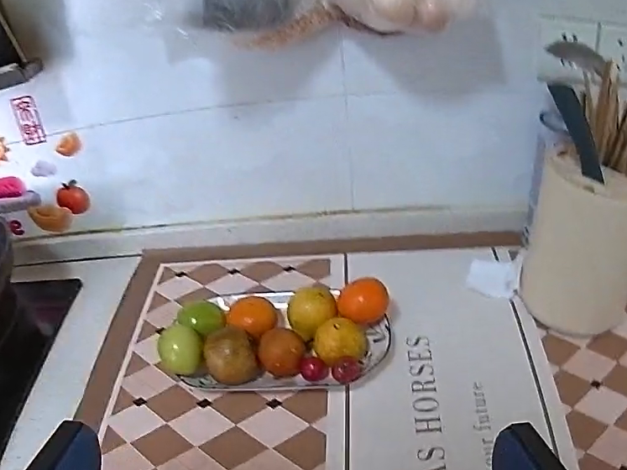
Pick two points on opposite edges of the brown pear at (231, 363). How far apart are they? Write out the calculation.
True span ≈ 6.5 cm
Edge pixels: (220, 329), (238, 385)
Span in pixels = sqrt((238 - 220)^2 + (385 - 329)^2) = 59 px
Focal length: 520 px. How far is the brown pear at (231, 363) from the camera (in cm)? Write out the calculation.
Depth = focal length * true span / span in pixels = 520 * 6.5 / 59 = 57.3 cm
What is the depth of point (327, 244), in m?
0.80
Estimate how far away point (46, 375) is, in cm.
65.0
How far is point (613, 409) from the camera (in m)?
0.51
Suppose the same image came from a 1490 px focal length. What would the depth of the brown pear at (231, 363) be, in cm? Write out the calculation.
Depth = focal length * true span / span in pixels = 1490 * 6.5 / 59 = 164.2 cm
